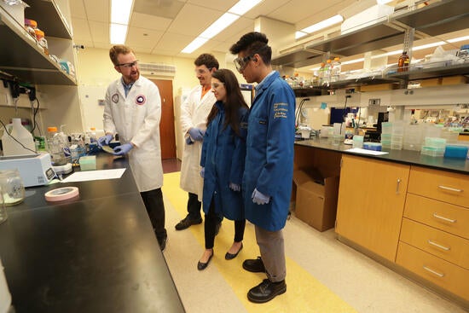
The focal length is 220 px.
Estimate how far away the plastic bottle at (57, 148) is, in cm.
153.0
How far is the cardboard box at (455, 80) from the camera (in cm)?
170.9
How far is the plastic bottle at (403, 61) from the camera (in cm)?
189.1
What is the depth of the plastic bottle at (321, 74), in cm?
264.1
